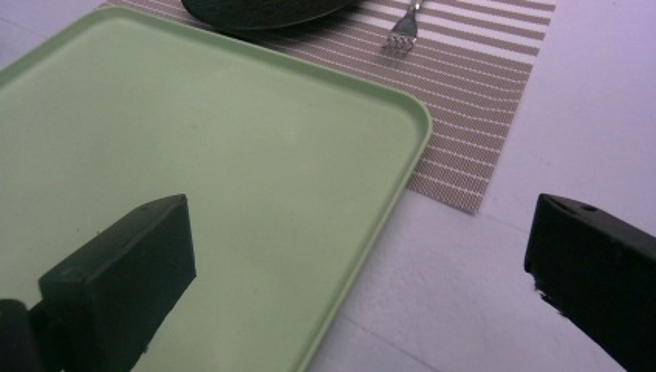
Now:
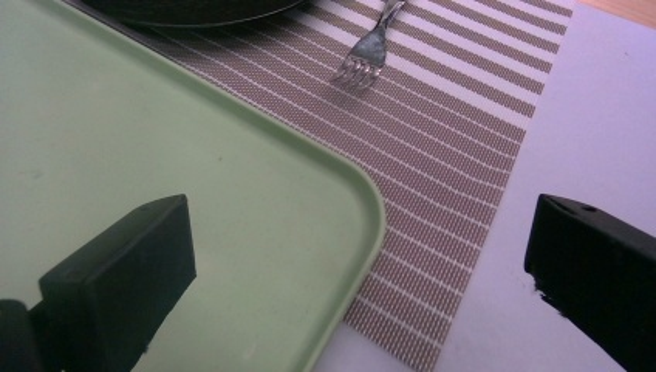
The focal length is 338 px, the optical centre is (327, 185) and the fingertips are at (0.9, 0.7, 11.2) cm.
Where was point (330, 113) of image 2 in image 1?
[381, 71]
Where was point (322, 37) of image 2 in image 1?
[369, 26]
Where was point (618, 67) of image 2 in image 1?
[607, 13]
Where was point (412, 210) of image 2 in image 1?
[450, 121]
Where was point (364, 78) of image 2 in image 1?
[404, 46]
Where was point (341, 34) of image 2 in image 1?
[382, 22]
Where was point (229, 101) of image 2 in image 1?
[312, 68]
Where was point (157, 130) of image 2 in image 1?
[263, 94]
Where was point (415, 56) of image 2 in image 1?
[440, 29]
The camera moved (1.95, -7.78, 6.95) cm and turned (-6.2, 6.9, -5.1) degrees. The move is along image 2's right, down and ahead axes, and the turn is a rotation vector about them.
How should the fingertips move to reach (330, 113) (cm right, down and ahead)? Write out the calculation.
Same point in image 1: (381, 71)
Lens distortion: small
Corrected for the turn = (381, 71) rotated by (6.2, -6.9, 5.1) degrees = (353, 34)
Parallax in y = 34 - 113 = -79 px
Pixels from centre = 34 - 185 = -151 px
Depth = (focal length * move down - pixels from centre * move ahead) / parallax = (338 * (-7.78) - (-151) * 6.95) / (-79) = (-2629.64 - (-1049.45)) / (-79) = -1580.19 / (-79) = 20.0 cm
Right of the camera = (x - centre x) * depth / focal length = (330 - 327) * 20.0 / 338 = 0.2 cm
Down from the camera = (y - centre y) * depth / focal length = (113 - 185) * 20.0 / 338 = -4.3 cm
Offset = (right, down, depth) - fingertips = (0.2, -4.3, 20.0) - (0.9, 0.7, 11.2) = (-0.7, -5.0, 8.8) cm
Between the fingers? no
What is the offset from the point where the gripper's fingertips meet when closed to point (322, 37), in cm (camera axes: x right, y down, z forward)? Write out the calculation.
Same point in image 1: (369, 26)
Lens distortion: small
Corrected for the turn = (369, 26) rotated by (6.2, -6.9, 5.1) degrees = (346, -16)
Parallax in y = -16 - 37 = -53 px
Pixels from centre = -16 - 185 = -201 px
Depth = (focal length * move down - pixels from centre * move ahead) / parallax = (338 * (-7.78) - (-201) * 6.95) / (-53) = (-2629.64 - (-1396.95)) / (-53) = -1232.69 / (-53) = 23.3 cm
Right of the camera = (x - centre x) * depth / focal length = (322 - 327) * 23.3 / 338 = -0.3 cm
Down from the camera = (y - centre y) * depth / focal length = (37 - 185) * 23.3 / 338 = -10.2 cm
Offset = (right, down, depth) - fingertips = (-0.3, -10.2, 23.3) - (0.9, 0.7, 11.2) = (-1.2, -10.9, 12.1) cm
Between the fingers? no
